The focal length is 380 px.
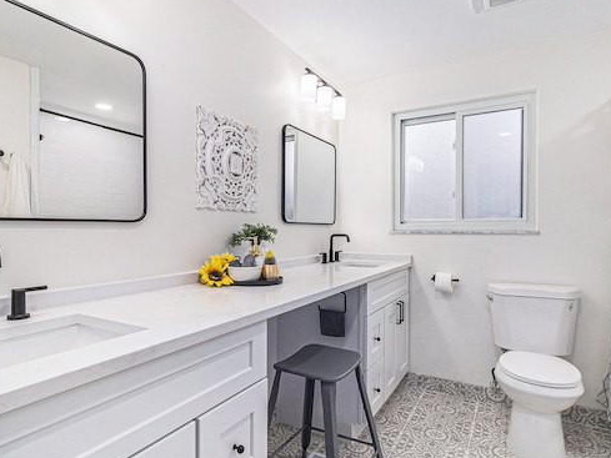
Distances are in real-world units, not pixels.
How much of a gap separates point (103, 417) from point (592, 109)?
2.87 metres

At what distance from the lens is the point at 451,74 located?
108 inches

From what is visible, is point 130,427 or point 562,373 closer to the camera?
point 130,427

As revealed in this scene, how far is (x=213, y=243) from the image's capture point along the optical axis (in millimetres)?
1838

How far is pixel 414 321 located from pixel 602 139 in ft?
5.23

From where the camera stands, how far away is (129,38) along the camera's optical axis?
1.45m

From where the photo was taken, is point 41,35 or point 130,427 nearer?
point 130,427

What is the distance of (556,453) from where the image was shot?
6.03 ft

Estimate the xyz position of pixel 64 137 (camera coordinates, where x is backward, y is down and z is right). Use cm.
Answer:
(-122, -30, -79)

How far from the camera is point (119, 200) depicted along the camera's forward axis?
1392 millimetres

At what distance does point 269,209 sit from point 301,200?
36cm

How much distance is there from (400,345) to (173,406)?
1958 millimetres

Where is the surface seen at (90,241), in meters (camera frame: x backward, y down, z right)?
(-1.30, 0.05, -0.76)

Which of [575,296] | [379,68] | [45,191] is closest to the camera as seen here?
[45,191]

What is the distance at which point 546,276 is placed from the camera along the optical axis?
245cm

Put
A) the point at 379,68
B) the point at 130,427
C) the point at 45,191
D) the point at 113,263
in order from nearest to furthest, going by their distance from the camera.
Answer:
the point at 130,427 → the point at 45,191 → the point at 113,263 → the point at 379,68

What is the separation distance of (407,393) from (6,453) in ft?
8.14

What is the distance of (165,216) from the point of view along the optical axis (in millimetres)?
1591

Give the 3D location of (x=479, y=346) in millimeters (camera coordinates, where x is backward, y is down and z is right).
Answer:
(-2604, 793, 1160)

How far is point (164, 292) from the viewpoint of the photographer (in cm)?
145

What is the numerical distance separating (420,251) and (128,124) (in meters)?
2.11

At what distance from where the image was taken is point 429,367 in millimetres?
2741

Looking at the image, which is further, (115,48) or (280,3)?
(280,3)
